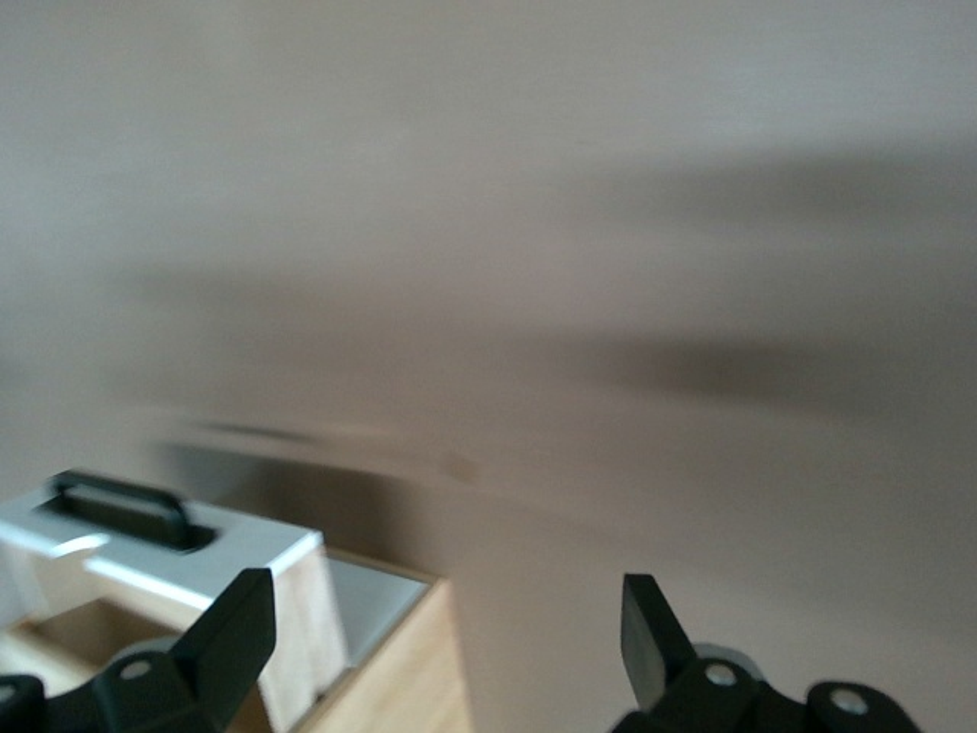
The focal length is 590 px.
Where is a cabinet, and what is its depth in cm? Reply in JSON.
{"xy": [397, 674], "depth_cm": 46.9}
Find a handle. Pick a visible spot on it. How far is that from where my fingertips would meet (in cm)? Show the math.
Where the fingertips would meet: pixel (453, 584), depth ≈ 16.4 cm
Handle: pixel (130, 512), depth ≈ 42.2 cm
Forward = object depth - fingertip depth = 42.2 - 16.4 = 25.8 cm
Right of the fingertips ≈ -25.0 cm
Down from the fingertips ≈ 4.4 cm
Distance = √(forward² + right² + down²) = √(25.8² + (-25.0)² + 4.4²) = 36.2 cm
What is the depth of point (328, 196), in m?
0.441
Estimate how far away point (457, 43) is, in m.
0.356
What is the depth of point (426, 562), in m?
0.528
